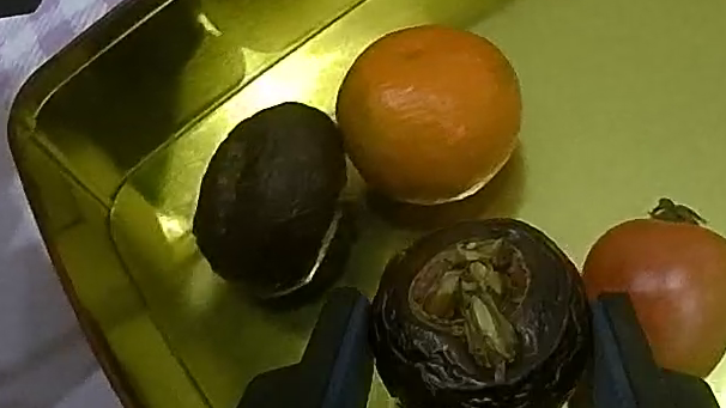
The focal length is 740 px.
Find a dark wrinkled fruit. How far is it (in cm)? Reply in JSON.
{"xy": [482, 322], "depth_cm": 10.5}
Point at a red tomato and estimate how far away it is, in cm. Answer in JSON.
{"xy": [682, 273], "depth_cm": 12.6}
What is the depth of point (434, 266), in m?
0.113
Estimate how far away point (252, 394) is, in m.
0.090
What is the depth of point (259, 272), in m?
0.147
